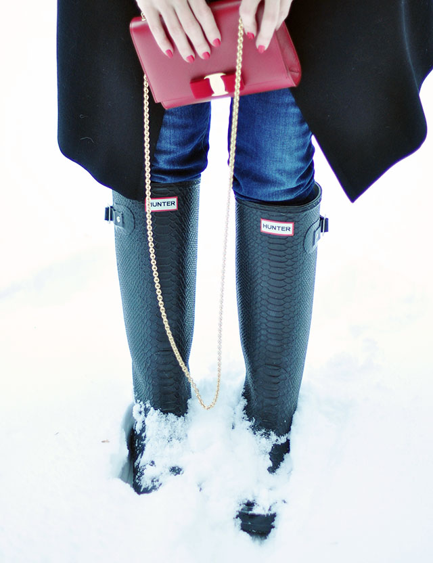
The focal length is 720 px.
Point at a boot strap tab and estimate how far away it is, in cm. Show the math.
Position in the image: (315, 233)
Edge pixels: (306, 251), (325, 217)
Size in the image = sqrt((325 - 306)^2 + (251 - 217)^2) = 39 px
Real size ≈ 5.9 cm
Distance from the camera = focal length * real size / size in the image = 720 * 5.9 / 39 = 108.9 cm
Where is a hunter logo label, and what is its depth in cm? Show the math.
Position in the image: (277, 228)
Edge pixels: (260, 225), (293, 230)
Size in the image = sqrt((293 - 260)^2 + (230 - 225)^2) = 33 px
Real size ≈ 4.8 cm
Distance from the camera = focal length * real size / size in the image = 720 * 4.8 / 33 = 104.7 cm
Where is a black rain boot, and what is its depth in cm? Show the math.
Position in the image: (274, 319)
Edge pixels: (263, 533), (279, 206)
Size in the image = sqrt((279 - 263)^2 + (533 - 206)^2) = 327 px
Real size ≈ 49.9 cm
Distance from the camera = focal length * real size / size in the image = 720 * 49.9 / 327 = 109.9 cm
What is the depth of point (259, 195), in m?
1.046
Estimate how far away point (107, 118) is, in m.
1.005
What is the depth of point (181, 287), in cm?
112.4
